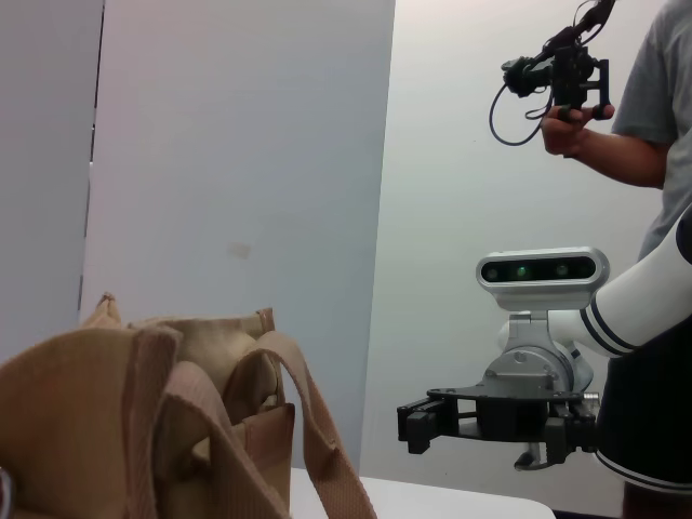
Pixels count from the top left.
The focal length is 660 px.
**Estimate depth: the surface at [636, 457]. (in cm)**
approximately 118cm

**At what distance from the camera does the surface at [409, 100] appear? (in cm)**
approximately 264cm

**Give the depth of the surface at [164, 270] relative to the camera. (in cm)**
approximately 92cm

